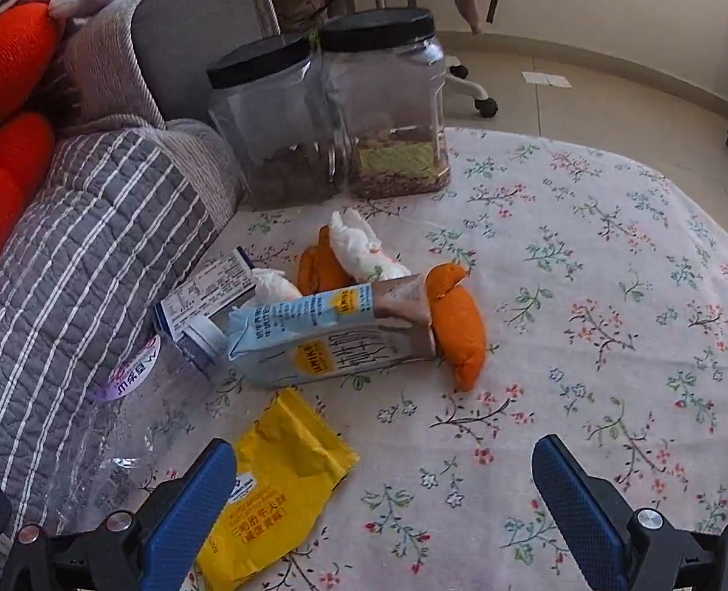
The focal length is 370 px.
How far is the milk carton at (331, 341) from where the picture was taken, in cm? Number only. 21.7
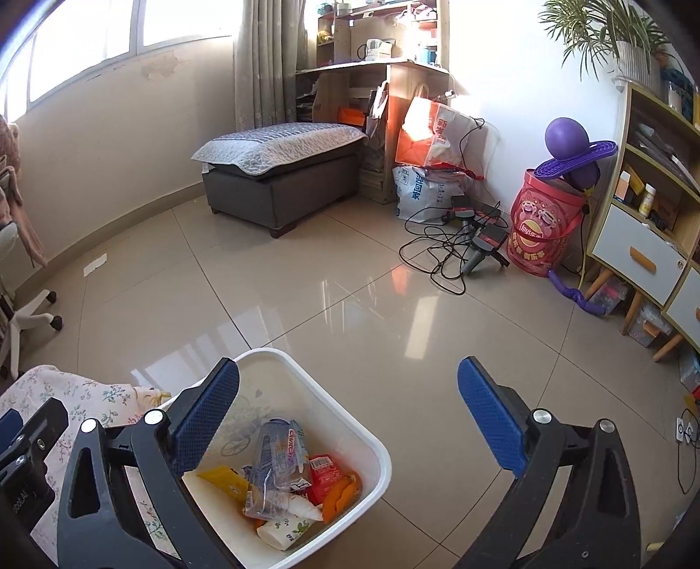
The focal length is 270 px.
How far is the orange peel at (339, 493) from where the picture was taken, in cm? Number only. 29.5
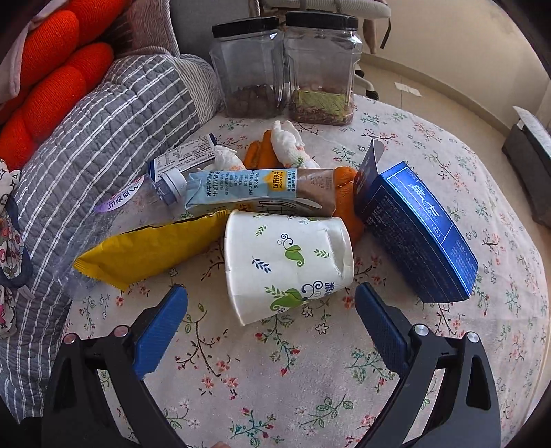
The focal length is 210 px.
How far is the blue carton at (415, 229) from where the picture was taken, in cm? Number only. 11.8
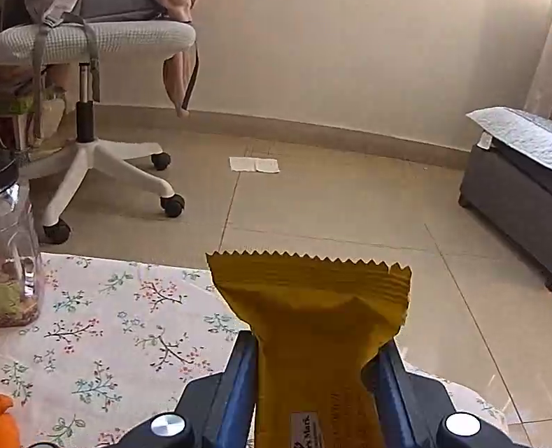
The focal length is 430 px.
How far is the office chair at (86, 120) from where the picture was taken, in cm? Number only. 108.6
